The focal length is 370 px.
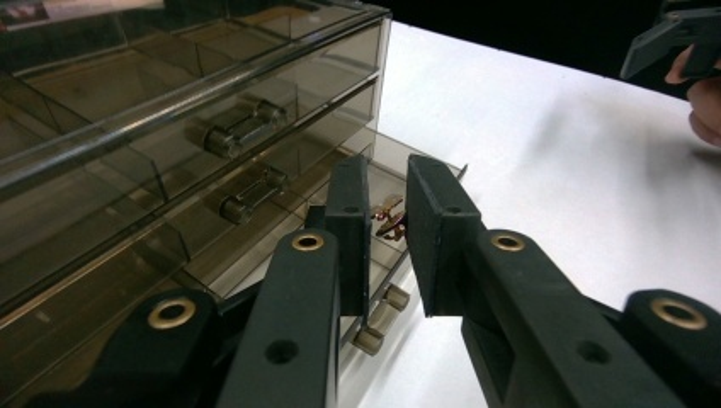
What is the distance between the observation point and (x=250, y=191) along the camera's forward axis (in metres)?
0.166

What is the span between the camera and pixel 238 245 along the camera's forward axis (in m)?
0.177

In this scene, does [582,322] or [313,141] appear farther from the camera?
[313,141]

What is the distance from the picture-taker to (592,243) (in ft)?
0.770

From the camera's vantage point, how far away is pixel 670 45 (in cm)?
24.6

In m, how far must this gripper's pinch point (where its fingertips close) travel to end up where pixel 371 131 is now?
0.147

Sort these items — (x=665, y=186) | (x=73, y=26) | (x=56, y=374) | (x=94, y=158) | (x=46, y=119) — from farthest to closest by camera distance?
(x=665, y=186), (x=73, y=26), (x=46, y=119), (x=56, y=374), (x=94, y=158)

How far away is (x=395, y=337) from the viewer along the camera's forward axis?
0.179 metres

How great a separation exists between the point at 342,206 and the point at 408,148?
164 millimetres

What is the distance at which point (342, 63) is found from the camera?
18.7 centimetres

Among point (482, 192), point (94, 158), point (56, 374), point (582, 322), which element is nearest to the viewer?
point (582, 322)

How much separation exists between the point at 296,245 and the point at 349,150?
0.168 metres

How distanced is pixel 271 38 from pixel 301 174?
0.103m

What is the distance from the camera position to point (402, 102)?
0.353 m

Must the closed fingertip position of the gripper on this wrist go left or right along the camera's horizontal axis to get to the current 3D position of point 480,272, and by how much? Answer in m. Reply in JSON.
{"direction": "right", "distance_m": 0.019}

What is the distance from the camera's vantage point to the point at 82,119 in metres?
0.131

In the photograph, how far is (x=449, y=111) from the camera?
1.137 feet

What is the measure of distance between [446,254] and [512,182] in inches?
8.46

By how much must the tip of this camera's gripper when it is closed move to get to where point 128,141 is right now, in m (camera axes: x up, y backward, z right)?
(0.014, -0.001, -0.073)

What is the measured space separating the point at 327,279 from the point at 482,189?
0.731ft

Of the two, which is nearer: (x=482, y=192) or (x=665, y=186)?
(x=482, y=192)

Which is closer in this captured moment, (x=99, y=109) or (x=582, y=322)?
(x=582, y=322)

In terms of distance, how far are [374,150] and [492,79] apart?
0.747 ft

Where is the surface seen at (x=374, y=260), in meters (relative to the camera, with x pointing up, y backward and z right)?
(-0.032, -0.208, 0.008)

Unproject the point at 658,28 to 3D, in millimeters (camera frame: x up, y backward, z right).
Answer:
(117, -242, 197)

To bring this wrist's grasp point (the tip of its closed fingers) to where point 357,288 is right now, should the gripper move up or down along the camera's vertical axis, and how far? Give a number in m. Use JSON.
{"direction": "down", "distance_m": 0.024}

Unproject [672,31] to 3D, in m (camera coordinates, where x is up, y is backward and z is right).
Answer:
(0.113, -0.239, 0.203)
